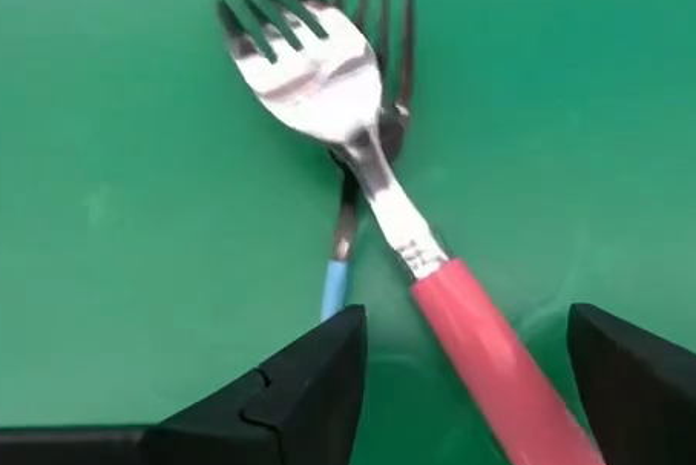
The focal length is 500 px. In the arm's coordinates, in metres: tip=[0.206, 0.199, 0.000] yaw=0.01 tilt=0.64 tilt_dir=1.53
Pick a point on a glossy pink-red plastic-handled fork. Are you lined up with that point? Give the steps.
Glossy pink-red plastic-handled fork: at (405, 244)
Spot straight below the gripper: (469, 328)
Gap right in the image ≈ -0.014 m
Gap up in the image ≈ 0.017 m
Image right, in the arm's axes = (cos(yaw), sin(yaw)) = (cos(0.01), sin(0.01)) = (1.000, 0.010)
Image up, in the arm's axes = (-sin(yaw), cos(yaw)) = (-0.010, 1.000)
Move = gap right · image right + gap up · image up = -0.014 · (1.000, 0.010) + 0.017 · (-0.010, 1.000) = (-0.014, 0.017) m
Target = tip + move = (0.206, 0.199) + (-0.014, 0.017) = (0.192, 0.216) m
Length of the move = √((-0.014)² + 0.017²) = 0.022 m
Lined up (within 0.02 m)? 0.022 ≥ 0.02, so no
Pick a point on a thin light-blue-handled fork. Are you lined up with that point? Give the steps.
Thin light-blue-handled fork: at (345, 237)
Spot straight below the gripper: (469, 328)
Gap right in the image ≈ -0.028 m
Gap up in the image ≈ 0.020 m
Image right, in the arm's axes = (cos(yaw), sin(yaw)) = (cos(0.01), sin(0.01)) = (1.000, 0.010)
Image up, in the arm's axes = (-sin(yaw), cos(yaw)) = (-0.010, 1.000)
Move = gap right · image right + gap up · image up = -0.028 · (1.000, 0.010) + 0.020 · (-0.010, 1.000) = (-0.028, 0.020) m
Target = tip + move = (0.206, 0.199) + (-0.028, 0.020) = (0.178, 0.219) m
Length of the move = √((-0.028)² + 0.020²) = 0.034 m
Lined up (within 0.02 m)? 0.034 ≥ 0.02, so no
